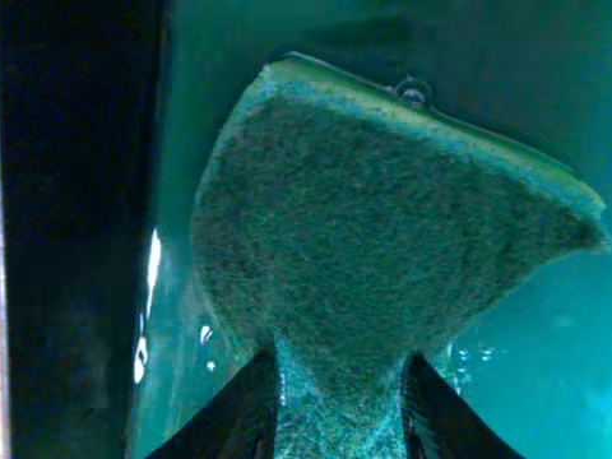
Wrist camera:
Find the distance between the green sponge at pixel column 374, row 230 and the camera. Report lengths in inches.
3.1 in

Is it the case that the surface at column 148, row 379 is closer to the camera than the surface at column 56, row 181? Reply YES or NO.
NO

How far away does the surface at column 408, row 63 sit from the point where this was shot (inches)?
3.3 in

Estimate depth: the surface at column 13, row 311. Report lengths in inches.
2.6 in

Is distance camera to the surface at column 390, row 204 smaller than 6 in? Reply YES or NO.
YES

